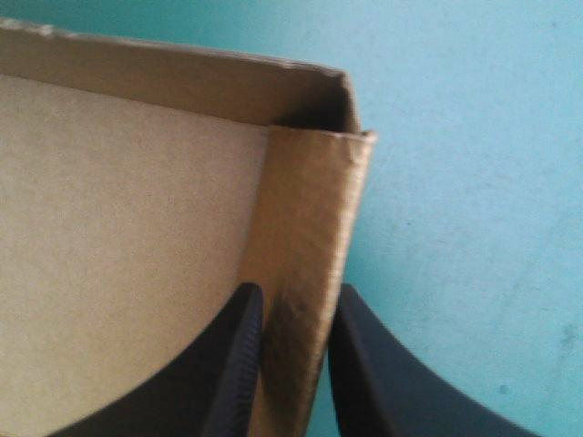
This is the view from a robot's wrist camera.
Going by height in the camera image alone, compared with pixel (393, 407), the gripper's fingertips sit higher.
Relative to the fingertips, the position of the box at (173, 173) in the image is higher.
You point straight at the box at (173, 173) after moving 2 inches to the left and 0 inches up.
